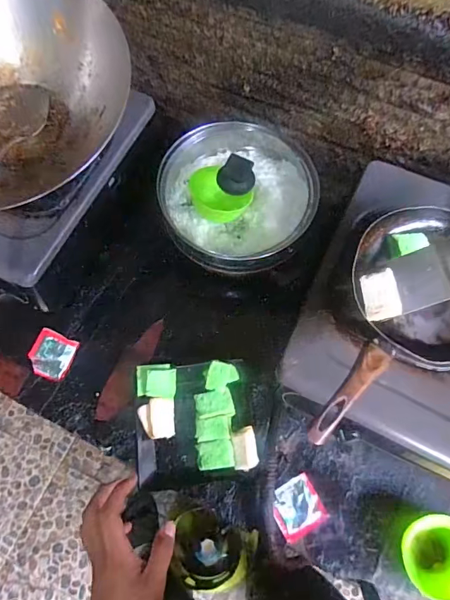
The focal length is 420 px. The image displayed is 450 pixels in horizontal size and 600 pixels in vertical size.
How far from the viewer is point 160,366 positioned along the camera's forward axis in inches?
28.19

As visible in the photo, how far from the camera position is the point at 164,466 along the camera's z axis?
2.258 ft

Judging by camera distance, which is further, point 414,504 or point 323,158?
point 323,158

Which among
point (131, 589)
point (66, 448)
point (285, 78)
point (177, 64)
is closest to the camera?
point (131, 589)

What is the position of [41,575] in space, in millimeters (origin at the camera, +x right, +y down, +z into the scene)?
(-535, 804, 1207)

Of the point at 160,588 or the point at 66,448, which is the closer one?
the point at 160,588

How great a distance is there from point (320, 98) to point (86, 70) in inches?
15.47

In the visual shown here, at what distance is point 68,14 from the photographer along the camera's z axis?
26.13 inches

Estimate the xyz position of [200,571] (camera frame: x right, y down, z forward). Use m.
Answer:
(-0.059, 0.637, 0.967)

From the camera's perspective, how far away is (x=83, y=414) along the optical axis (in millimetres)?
737

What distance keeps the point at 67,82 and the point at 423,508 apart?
2.966ft

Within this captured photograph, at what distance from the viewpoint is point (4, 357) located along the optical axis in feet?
2.48

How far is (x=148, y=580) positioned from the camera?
0.44 meters

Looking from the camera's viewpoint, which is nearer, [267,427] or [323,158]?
[267,427]

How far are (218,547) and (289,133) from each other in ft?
3.08

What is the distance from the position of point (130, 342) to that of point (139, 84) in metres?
0.54

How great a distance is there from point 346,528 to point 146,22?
93.4 centimetres

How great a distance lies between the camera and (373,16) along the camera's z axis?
577 millimetres

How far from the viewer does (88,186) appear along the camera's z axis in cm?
69.8

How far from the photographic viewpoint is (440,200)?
64.6 centimetres

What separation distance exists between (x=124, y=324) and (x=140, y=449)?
0.738ft

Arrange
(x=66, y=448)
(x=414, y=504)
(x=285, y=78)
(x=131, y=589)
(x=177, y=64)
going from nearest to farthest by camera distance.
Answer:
(x=131, y=589), (x=414, y=504), (x=285, y=78), (x=177, y=64), (x=66, y=448)

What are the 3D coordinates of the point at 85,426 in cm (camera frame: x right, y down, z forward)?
(-24.5, 22.2, 72.9)
